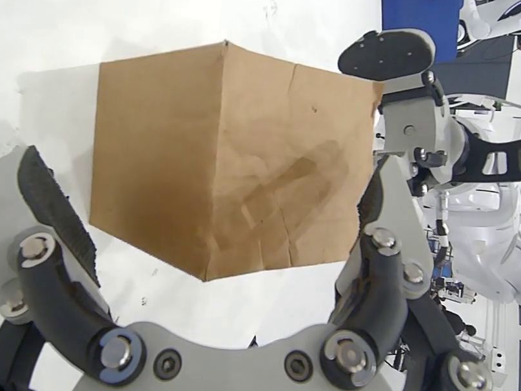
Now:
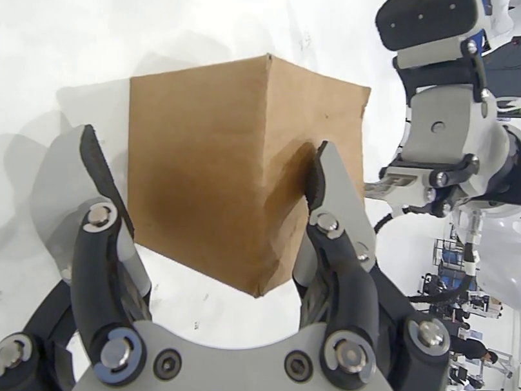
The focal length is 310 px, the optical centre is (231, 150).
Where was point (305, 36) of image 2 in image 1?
[271, 4]
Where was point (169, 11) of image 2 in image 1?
out of view
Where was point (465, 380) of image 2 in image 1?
hidden
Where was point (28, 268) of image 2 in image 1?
out of view
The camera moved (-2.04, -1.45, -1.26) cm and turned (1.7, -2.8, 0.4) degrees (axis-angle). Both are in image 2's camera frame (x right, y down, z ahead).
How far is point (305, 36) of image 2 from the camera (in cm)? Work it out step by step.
Same point in image 1: (271, 4)
Lens distortion: small
Without the rotation = (271, 4) rotated by (-1.7, 2.8, -0.4) degrees = (285, 14)
Parallax in y = 14 - 36 = -22 px
Pixels from centre = 14 - 150 = -136 px
Depth = (focal length * move down - pixels from centre * move ahead) / parallax = (310 * (-1.45) - (-136) * (-1.26)) / (-22) = (-449.5 - 171.36) / (-22) = -620.86 / (-22) = 28.2 cm
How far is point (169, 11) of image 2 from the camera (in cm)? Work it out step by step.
Same point in image 1: out of view, so can't triangulate
Depth by eye ~ 16.1 cm
